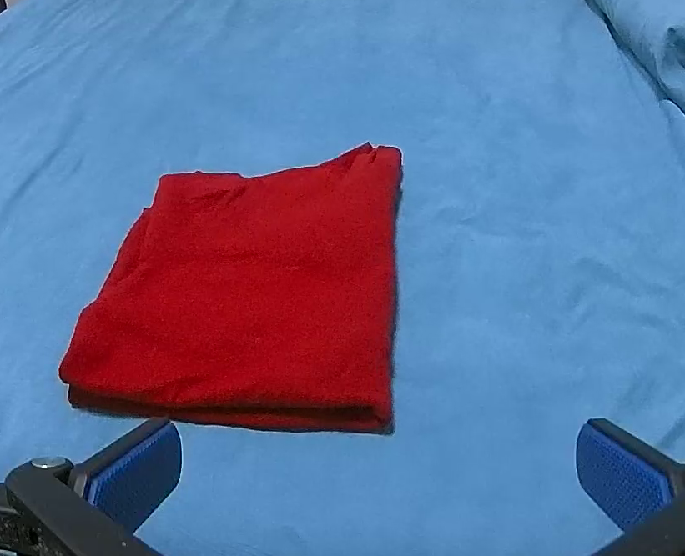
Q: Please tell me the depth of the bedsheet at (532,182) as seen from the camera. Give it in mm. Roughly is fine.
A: approximately 623 millimeters
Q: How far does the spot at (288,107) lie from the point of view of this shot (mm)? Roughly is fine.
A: approximately 770 millimeters
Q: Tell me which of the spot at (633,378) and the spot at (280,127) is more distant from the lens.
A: the spot at (280,127)
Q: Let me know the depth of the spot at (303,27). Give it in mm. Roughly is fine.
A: approximately 986 millimeters
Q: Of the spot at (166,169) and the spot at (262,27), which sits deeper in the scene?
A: the spot at (262,27)
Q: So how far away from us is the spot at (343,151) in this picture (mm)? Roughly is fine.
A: approximately 683 millimeters
